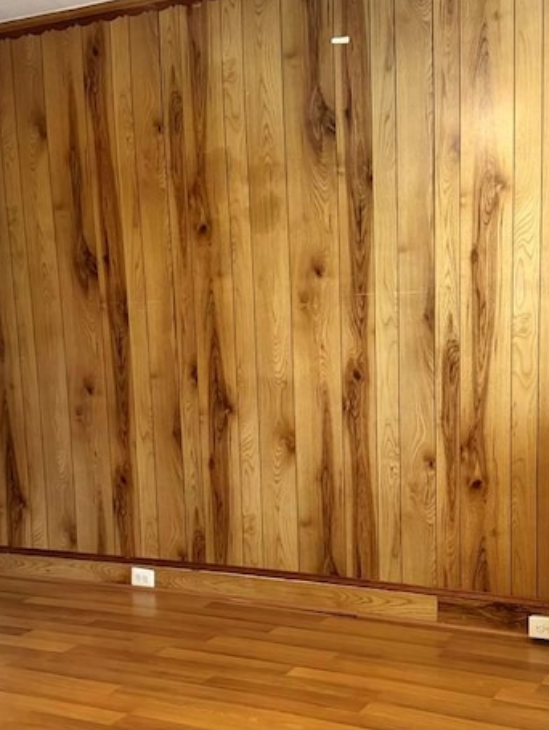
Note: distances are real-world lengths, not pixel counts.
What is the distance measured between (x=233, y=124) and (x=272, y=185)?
0.31m

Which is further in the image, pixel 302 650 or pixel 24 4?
pixel 24 4

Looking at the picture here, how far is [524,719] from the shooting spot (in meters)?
2.84

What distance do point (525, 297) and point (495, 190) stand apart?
1.37 ft

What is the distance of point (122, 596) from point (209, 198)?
182cm

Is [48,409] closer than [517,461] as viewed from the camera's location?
No

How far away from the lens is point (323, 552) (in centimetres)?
404

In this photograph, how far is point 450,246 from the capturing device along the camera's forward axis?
3.72m

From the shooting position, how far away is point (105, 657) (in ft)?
11.7

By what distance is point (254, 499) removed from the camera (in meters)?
4.20

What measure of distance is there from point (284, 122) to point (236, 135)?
0.76ft

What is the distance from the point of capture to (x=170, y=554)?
14.5ft

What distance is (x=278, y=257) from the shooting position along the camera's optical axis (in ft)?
13.4

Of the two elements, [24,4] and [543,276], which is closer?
[543,276]

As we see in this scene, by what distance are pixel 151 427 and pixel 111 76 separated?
1.56 meters

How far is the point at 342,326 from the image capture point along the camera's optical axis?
395cm

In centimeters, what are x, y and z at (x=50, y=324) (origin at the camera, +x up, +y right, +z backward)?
(18, -106, -468)

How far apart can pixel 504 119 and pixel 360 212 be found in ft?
2.15

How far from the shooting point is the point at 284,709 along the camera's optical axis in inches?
118

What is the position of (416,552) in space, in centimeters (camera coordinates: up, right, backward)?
(-76, 58, -384)

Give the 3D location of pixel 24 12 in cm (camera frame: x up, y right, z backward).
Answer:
(154, -109, -448)
